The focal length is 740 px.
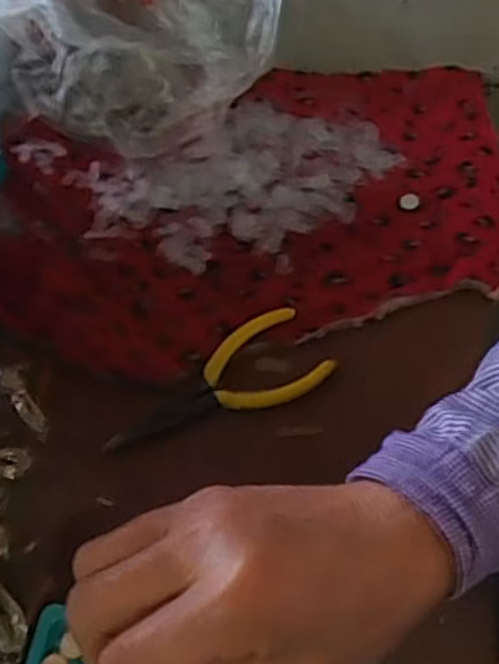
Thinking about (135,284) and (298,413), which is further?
(135,284)

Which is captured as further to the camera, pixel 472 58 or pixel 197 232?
pixel 472 58

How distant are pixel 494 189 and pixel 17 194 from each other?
1.013 ft

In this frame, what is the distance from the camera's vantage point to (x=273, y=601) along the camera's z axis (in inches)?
8.98

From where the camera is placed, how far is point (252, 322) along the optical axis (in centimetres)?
40.6

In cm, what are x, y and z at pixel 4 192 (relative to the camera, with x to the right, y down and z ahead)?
(-16.4, -9.2, 49.9)

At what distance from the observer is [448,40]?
0.535m

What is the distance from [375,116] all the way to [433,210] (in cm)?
10.1

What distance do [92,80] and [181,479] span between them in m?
0.285

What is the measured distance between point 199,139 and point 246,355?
0.605ft

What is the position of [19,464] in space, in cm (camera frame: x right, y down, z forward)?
(-11.5, 6.7, 36.7)

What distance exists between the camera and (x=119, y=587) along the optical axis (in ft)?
0.800

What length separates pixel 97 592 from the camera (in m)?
0.247

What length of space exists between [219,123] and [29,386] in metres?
0.234

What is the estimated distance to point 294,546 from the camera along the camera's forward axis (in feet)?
0.788

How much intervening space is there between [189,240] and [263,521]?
242 millimetres

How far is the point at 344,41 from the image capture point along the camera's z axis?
54.3 centimetres

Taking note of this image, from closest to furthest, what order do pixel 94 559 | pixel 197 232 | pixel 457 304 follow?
1. pixel 94 559
2. pixel 457 304
3. pixel 197 232

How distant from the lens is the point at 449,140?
1.629 feet

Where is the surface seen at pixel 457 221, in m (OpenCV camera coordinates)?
(0.124, -0.065, 0.446)

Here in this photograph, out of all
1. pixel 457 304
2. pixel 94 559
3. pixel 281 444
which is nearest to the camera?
pixel 94 559

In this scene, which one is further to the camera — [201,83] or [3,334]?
[201,83]

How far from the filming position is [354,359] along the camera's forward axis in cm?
39.9
